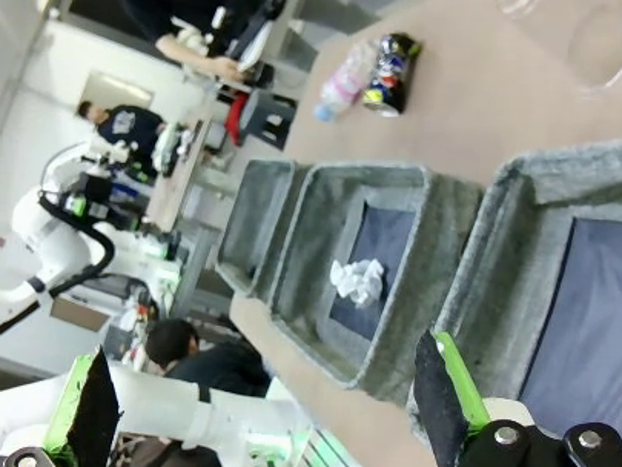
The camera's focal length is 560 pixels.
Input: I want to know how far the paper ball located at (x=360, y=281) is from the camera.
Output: 0.637 meters.
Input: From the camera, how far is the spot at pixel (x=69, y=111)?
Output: 5.112 meters.
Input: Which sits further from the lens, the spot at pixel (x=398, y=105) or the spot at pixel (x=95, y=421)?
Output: The spot at pixel (x=398, y=105).
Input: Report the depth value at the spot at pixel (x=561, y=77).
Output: 0.474 meters.
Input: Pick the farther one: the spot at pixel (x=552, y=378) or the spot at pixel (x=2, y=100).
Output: The spot at pixel (x=2, y=100).
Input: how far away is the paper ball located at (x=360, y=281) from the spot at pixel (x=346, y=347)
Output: 0.089 meters.
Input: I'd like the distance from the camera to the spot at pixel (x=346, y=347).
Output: 0.667 meters.
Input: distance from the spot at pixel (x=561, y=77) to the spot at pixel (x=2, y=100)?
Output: 5.493 meters.
